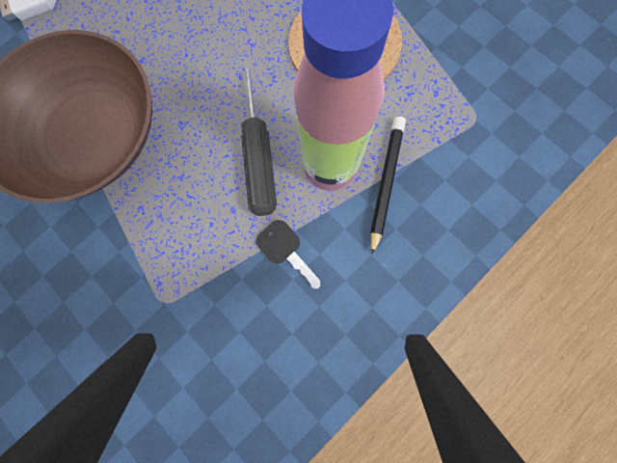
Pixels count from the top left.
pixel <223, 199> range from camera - 22.4 centimeters
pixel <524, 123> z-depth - 22.7 centimeters
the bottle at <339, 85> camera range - 11.1 centimeters
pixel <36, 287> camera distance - 21.9 centimeters
